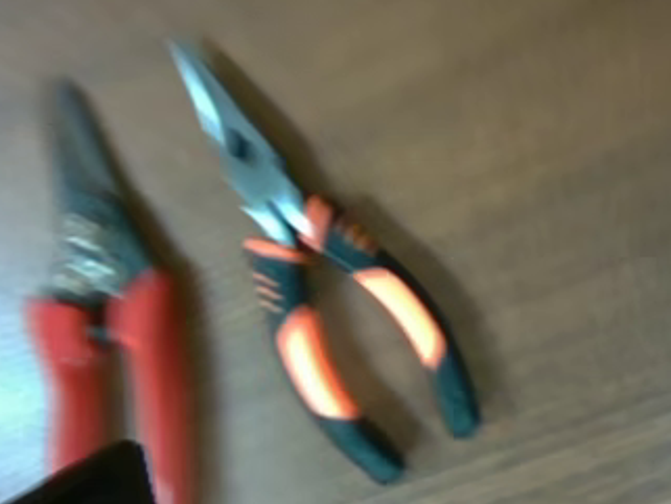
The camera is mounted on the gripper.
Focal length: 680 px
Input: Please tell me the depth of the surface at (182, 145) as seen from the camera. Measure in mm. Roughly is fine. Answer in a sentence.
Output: The depth is 255 millimeters.
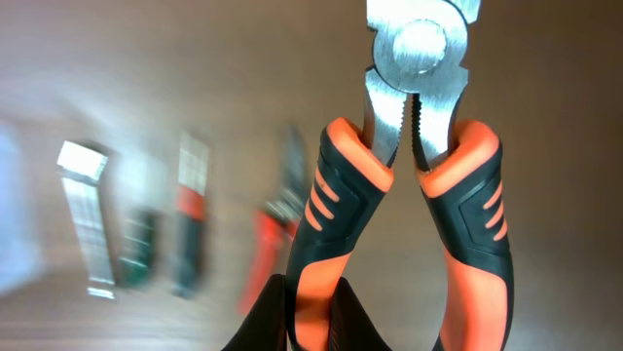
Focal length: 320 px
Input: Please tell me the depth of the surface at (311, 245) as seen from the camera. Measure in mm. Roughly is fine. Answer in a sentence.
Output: The depth is 75 millimeters.
